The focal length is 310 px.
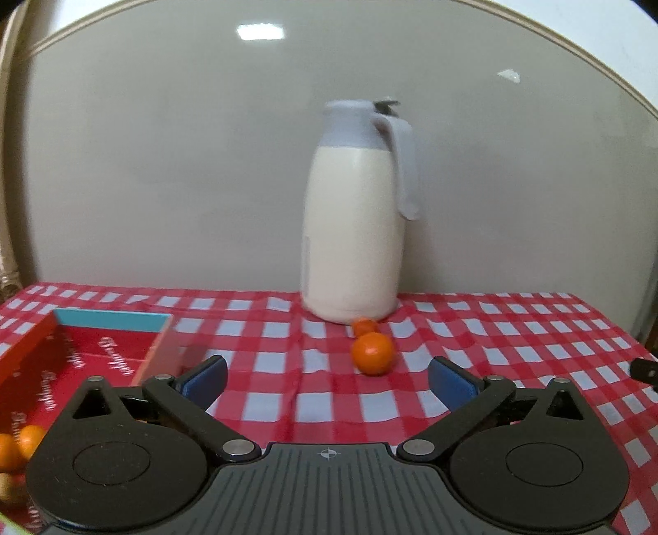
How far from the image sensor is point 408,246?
492mm

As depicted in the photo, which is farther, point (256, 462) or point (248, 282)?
point (248, 282)

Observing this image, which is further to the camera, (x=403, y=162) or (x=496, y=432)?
(x=403, y=162)

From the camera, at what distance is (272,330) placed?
1.188 ft

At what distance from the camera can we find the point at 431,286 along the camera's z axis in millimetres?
520

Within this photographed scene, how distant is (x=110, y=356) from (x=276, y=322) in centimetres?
20.7

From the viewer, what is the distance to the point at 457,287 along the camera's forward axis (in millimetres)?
523

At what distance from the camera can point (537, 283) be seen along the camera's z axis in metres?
0.53

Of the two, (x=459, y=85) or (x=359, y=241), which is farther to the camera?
(x=459, y=85)

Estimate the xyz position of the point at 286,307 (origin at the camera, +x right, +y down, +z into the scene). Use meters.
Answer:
(-0.056, 0.031, 0.414)

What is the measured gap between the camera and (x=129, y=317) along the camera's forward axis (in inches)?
10.37

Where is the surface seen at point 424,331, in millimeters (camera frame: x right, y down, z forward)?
(115, 56, 352)

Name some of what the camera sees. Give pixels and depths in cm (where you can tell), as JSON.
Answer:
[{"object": "grey lid", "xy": [349, 127], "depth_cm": 30.4}, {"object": "red box", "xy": [25, 350]}]

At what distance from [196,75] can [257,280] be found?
1.184ft

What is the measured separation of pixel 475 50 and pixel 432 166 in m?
0.24

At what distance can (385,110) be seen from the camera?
29.6cm

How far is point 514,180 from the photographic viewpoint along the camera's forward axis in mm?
452

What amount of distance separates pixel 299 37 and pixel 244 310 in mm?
420
